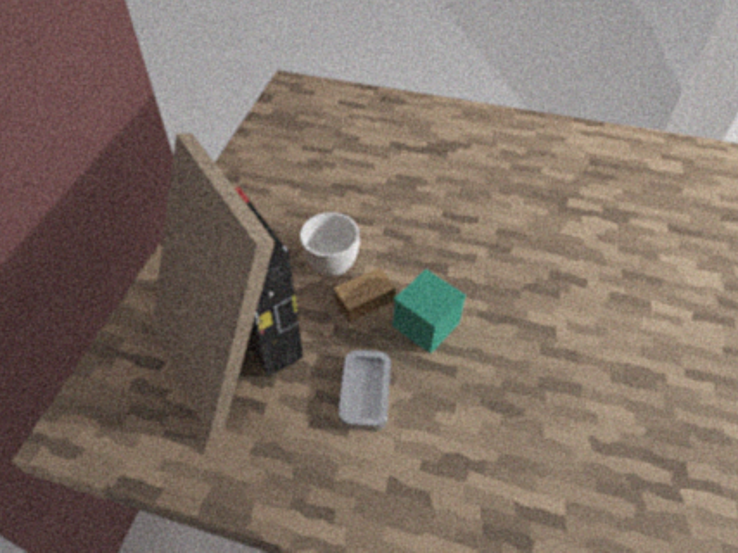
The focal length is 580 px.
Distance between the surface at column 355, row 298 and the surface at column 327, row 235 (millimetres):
102 millimeters
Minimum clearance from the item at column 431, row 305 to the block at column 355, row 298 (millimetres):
19 millimeters
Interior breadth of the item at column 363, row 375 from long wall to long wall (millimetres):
32 millimeters
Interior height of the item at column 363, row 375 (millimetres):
8 millimeters
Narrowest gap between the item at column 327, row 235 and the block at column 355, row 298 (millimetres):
22 millimeters
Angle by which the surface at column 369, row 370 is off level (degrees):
1°
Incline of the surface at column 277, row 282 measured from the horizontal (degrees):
90°
